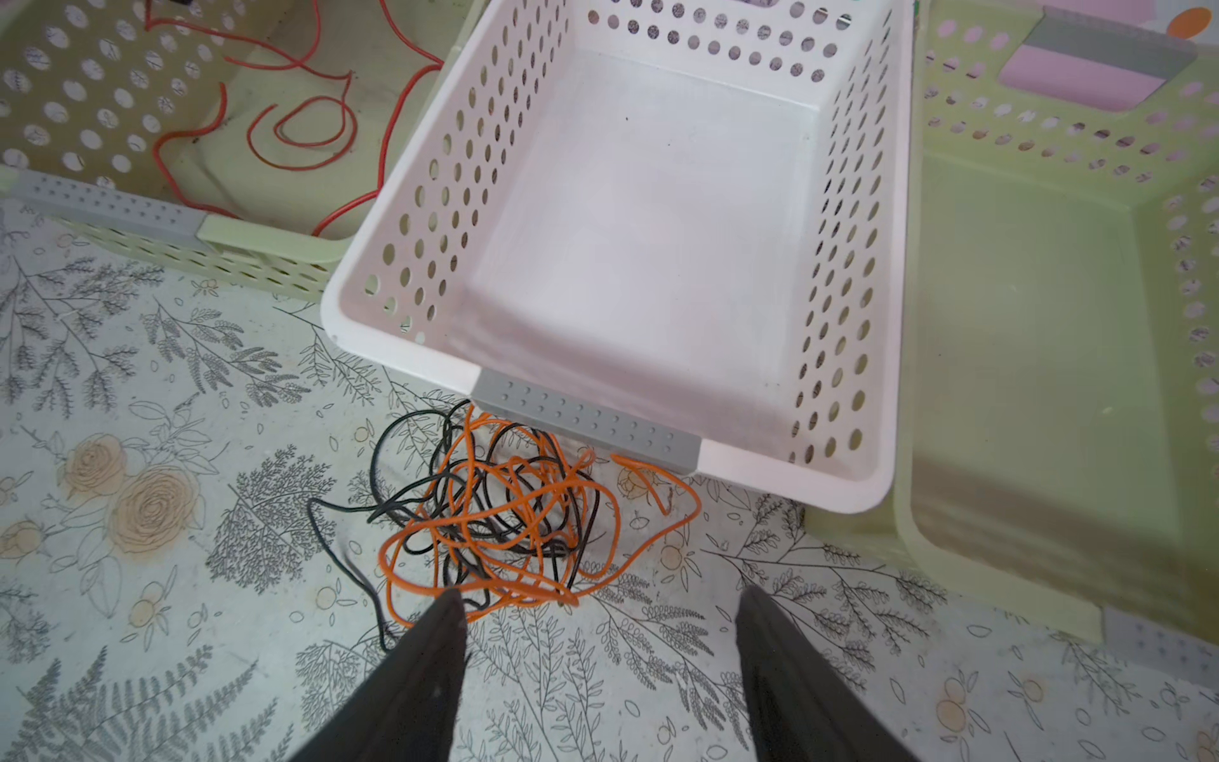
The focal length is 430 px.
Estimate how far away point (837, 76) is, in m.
0.287
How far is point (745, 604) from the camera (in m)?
0.091
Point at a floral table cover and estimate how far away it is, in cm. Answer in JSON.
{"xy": [188, 633], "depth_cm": 19.3}
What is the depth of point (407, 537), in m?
0.209
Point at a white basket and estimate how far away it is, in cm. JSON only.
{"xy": [632, 233], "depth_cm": 26.8}
